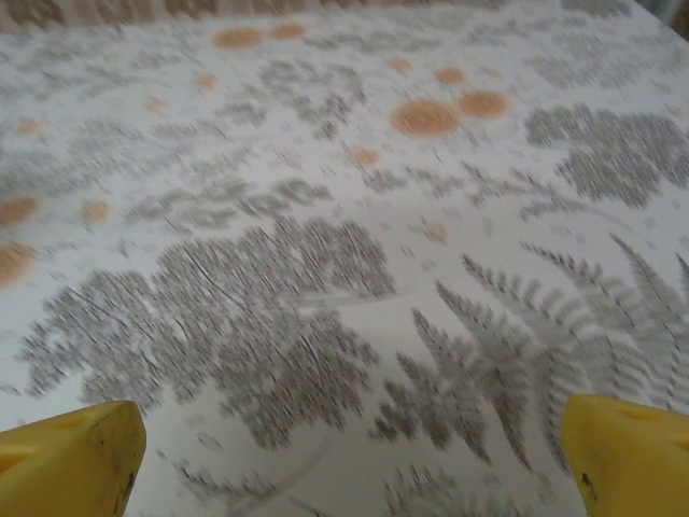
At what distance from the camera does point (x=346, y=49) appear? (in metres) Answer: 0.321 m from the camera.
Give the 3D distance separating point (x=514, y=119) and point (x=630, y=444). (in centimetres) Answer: 22.6 cm or so.
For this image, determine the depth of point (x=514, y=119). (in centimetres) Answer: Looks like 25.8 cm.
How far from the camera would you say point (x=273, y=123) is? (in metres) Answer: Maybe 0.262 m.
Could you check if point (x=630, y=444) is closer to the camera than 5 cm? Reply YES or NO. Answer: NO
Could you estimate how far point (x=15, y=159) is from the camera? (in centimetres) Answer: It's roughly 24.8 cm from the lens.
